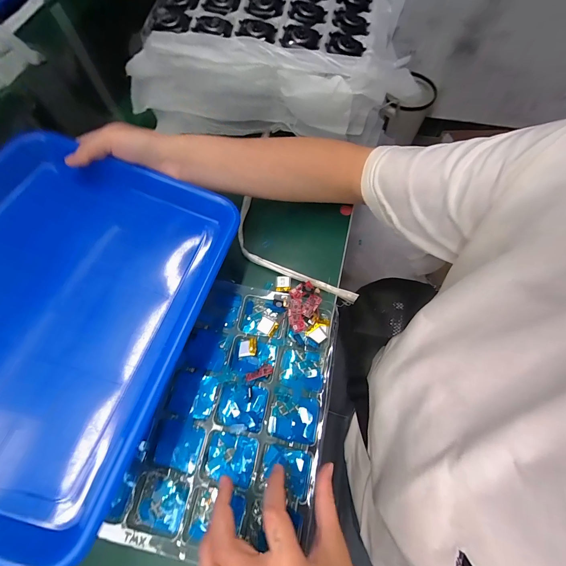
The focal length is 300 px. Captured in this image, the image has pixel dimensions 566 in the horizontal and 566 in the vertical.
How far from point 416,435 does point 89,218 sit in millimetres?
390

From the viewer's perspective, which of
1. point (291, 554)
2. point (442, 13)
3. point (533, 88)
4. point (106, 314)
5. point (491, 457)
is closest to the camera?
point (491, 457)

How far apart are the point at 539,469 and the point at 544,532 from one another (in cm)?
2.9

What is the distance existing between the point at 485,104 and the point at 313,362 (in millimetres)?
1237

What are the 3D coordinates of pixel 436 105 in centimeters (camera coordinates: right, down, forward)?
(57.8, -66.7, 111.8)

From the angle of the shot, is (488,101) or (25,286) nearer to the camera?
(25,286)

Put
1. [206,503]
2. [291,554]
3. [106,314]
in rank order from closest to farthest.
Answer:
[291,554], [206,503], [106,314]

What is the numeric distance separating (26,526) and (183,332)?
17.1 centimetres

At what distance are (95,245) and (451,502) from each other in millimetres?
396

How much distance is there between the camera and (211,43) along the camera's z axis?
35.2 cm

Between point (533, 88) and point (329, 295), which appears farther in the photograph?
point (533, 88)

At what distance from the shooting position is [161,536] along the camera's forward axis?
268 mm

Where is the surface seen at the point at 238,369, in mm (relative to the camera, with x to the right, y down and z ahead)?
(-49, 96, 328)

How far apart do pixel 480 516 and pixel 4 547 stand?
30.1cm

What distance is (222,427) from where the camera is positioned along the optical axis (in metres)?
0.301

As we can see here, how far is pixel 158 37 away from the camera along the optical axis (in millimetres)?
359

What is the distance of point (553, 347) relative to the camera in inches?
6.83

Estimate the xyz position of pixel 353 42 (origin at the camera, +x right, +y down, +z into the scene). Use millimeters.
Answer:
(84, -287, 355)

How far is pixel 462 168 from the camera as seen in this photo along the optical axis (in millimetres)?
239

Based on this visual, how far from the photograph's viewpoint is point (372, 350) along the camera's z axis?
1.628 feet

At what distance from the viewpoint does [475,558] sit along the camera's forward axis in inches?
7.02

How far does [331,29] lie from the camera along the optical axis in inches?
14.07

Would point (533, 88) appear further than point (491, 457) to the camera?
Yes
